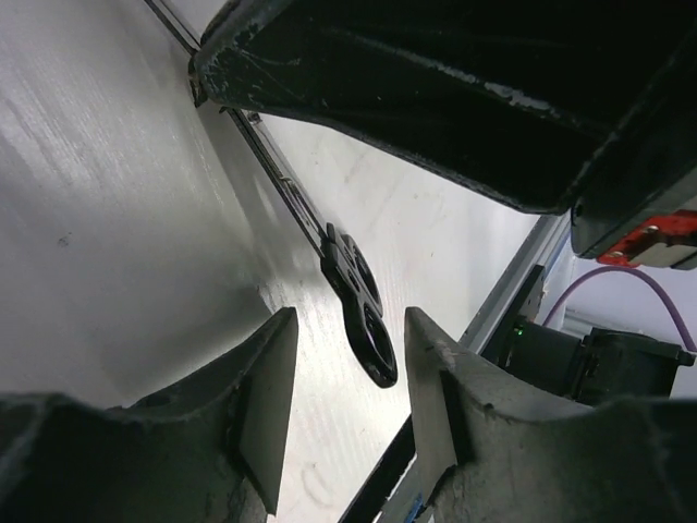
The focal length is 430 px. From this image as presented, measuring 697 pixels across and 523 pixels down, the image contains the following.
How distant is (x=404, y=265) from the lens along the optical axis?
218mm

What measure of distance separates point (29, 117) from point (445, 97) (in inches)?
3.04

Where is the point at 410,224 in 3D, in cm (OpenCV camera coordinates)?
(2.7, -1.8, 21.1)

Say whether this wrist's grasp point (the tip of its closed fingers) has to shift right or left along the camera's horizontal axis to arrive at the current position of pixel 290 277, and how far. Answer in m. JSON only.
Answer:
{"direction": "left", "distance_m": 0.021}

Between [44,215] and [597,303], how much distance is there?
74.1cm

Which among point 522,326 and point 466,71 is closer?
point 466,71

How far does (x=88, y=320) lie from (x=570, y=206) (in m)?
0.11

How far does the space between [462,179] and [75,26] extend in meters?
0.08

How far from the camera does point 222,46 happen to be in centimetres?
7.7

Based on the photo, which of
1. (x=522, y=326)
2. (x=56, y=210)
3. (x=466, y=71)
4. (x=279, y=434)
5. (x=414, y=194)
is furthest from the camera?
(x=522, y=326)

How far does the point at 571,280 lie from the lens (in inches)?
26.42

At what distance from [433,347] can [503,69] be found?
63 mm

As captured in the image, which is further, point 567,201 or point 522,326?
point 522,326

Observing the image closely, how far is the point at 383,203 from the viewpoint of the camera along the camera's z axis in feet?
0.61

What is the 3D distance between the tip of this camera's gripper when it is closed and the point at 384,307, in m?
0.07

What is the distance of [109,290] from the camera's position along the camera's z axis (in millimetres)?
100

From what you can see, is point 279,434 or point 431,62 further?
point 279,434

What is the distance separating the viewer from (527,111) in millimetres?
66

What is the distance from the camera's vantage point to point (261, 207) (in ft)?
0.43

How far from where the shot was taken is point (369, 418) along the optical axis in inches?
9.23

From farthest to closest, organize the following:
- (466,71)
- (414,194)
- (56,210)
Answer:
(414,194)
(56,210)
(466,71)

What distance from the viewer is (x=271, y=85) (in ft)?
0.27

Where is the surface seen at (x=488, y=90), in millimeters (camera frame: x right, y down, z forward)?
(21, -27, 67)

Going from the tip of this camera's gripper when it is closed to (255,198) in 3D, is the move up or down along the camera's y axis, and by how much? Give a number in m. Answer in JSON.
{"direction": "up", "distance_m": 0.038}

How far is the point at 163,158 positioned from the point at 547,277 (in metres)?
0.49

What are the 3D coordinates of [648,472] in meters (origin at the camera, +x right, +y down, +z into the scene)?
(0.022, 0.016, 0.031)

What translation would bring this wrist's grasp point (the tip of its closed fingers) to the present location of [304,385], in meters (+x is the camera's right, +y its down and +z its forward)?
(-0.019, 0.032, 0.026)
